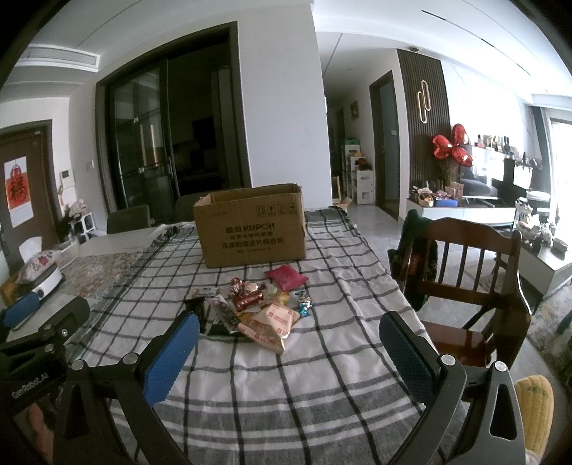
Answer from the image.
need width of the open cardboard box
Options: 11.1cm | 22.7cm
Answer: 22.7cm
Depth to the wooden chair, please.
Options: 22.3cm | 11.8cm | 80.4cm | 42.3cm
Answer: 42.3cm
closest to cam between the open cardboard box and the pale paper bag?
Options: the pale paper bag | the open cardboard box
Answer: the pale paper bag
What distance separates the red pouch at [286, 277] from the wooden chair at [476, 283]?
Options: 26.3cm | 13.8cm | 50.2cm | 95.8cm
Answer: 50.2cm
